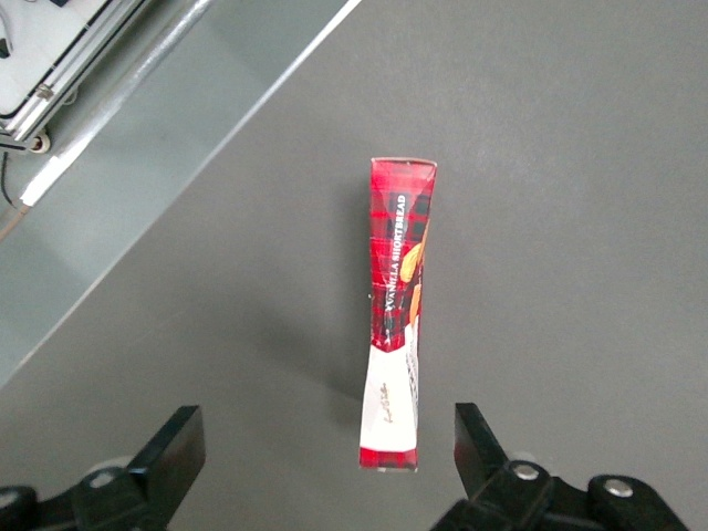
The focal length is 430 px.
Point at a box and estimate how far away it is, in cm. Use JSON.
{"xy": [395, 316], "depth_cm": 28.2}
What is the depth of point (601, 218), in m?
0.365
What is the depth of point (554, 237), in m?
0.370
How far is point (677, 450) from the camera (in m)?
0.386
